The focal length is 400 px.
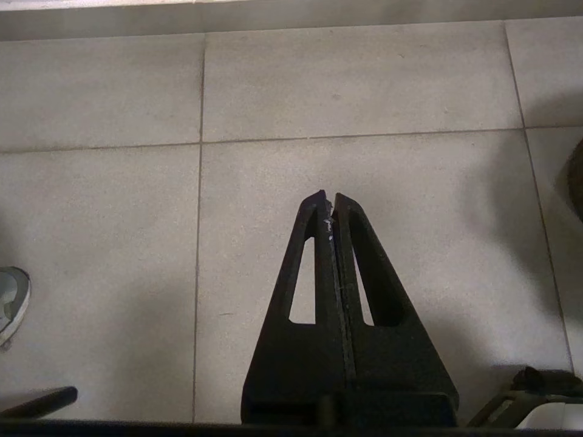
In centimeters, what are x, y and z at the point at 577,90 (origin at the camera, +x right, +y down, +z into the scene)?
(52.3, -23.4, 72.3)

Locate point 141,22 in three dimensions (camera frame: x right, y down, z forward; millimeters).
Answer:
(-285, -371, 758)

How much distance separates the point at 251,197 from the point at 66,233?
0.332 meters

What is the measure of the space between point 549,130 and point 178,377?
767mm

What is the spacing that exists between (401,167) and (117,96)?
0.544 m

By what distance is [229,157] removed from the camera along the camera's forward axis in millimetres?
722

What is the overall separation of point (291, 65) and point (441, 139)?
1.023 feet

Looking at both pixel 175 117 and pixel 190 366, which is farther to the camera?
pixel 175 117

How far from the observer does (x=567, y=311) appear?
0.635m

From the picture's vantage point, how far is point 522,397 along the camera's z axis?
0.410m

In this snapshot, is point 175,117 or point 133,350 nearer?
point 133,350

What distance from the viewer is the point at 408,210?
687 mm

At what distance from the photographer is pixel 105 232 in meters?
0.699

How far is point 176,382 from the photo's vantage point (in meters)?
0.636

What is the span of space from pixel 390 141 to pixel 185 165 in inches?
14.61

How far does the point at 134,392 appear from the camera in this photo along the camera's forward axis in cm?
63.6

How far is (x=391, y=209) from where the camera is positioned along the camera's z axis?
2.259 feet

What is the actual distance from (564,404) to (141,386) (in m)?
0.573

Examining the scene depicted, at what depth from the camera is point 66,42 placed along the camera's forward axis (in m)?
0.787

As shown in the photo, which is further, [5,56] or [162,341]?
[5,56]

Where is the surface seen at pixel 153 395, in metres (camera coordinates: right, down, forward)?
(-0.220, 0.282, 0.633)
